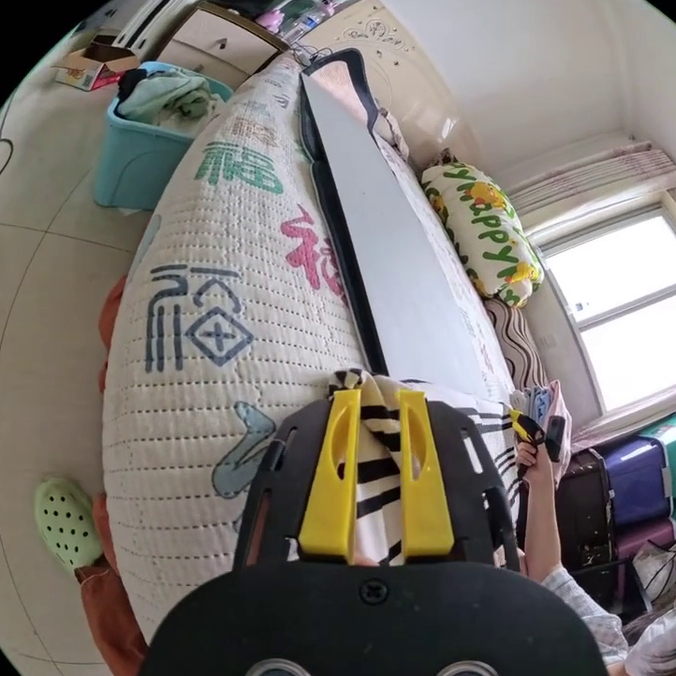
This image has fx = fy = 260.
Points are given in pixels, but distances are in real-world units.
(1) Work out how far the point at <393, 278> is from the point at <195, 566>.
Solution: 34 cm
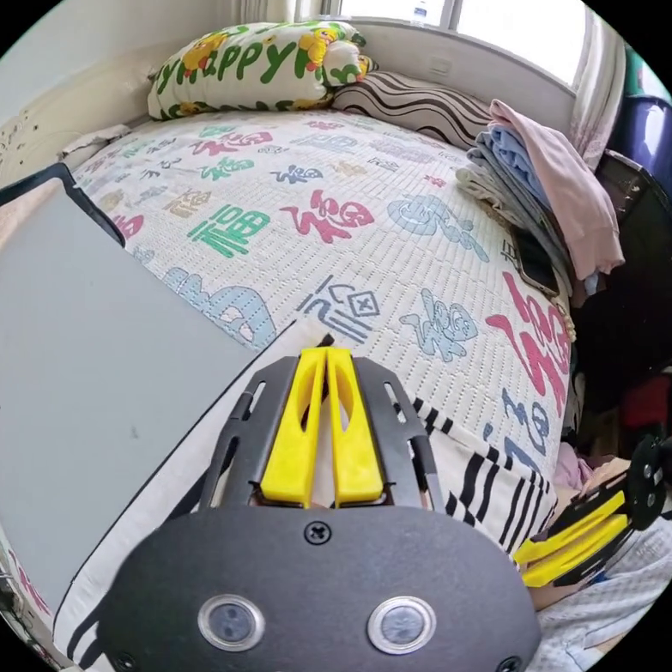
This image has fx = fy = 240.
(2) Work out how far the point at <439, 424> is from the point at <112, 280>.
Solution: 39 cm
